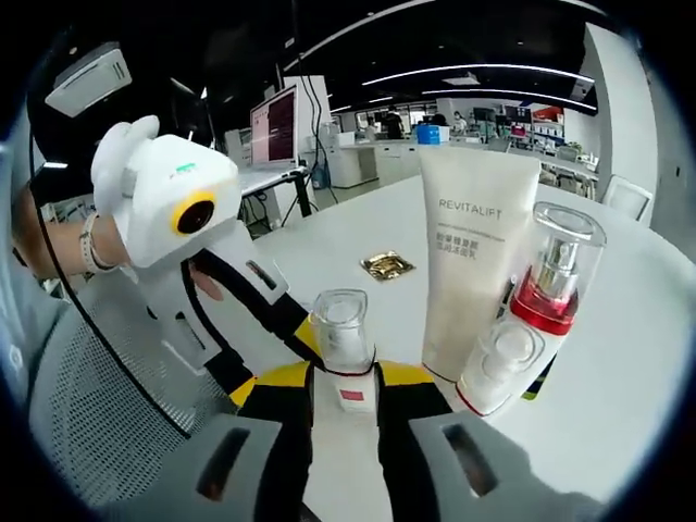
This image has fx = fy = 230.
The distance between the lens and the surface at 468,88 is 360.2 centimeters.
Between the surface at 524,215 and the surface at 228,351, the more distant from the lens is the surface at 228,351.
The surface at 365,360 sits 11.6 centimeters from the camera.
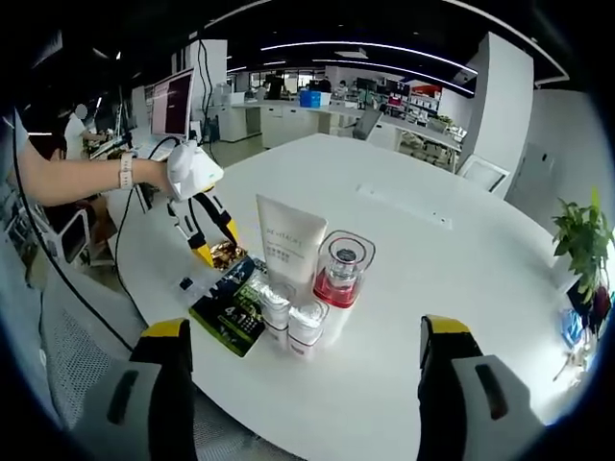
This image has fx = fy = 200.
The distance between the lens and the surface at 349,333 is 24.6 centimeters.
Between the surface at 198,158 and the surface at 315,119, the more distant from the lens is the surface at 315,119.
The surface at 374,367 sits 20.5 centimeters from the camera.
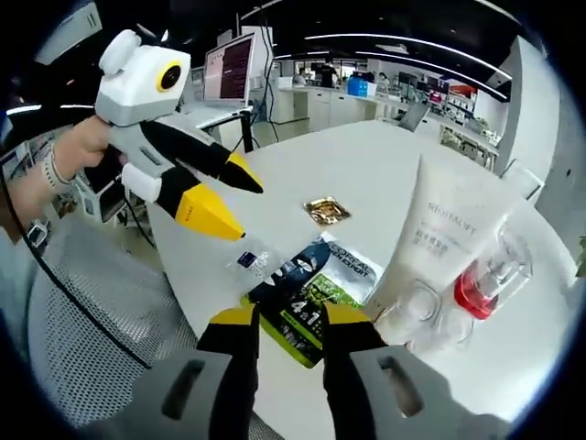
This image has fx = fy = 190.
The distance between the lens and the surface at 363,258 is 25.0 centimeters.
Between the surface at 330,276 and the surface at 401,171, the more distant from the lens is the surface at 401,171.
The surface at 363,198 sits 35.7 centimeters from the camera.
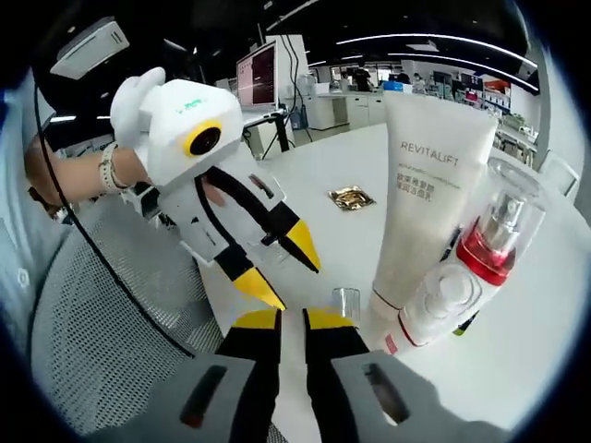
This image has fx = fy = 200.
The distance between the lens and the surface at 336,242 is 25.7 centimeters.
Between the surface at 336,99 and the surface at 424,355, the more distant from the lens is the surface at 336,99.
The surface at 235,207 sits 17.5 centimeters from the camera.
